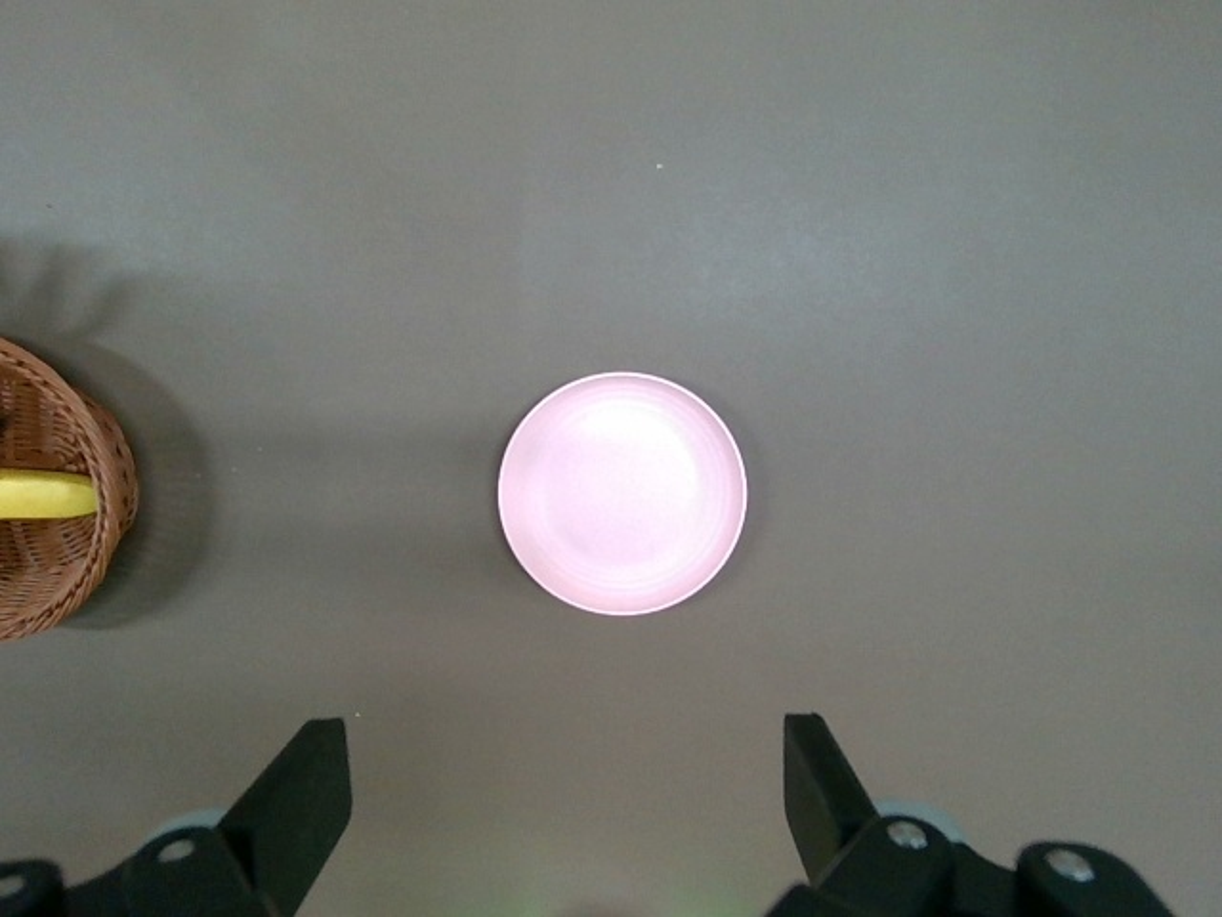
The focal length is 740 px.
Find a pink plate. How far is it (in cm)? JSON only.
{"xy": [621, 495], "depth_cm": 59.9}
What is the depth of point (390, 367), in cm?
59.3
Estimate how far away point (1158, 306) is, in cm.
57.3
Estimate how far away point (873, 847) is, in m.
0.10
